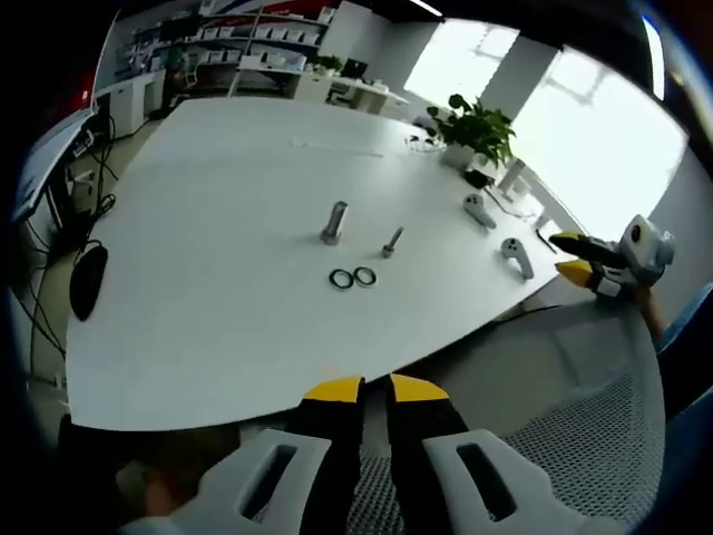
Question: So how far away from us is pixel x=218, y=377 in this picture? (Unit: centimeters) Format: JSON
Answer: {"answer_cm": 18.5}

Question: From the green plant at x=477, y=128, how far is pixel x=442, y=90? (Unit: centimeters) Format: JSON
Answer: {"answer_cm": 298.1}

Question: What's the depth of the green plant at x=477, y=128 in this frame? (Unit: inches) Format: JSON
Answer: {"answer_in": 30.6}

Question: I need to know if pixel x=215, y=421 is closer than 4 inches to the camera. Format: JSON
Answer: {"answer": false}

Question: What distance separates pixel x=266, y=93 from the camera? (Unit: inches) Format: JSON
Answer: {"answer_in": 142.3}

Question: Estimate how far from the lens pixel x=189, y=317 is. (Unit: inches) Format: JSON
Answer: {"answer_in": 8.1}

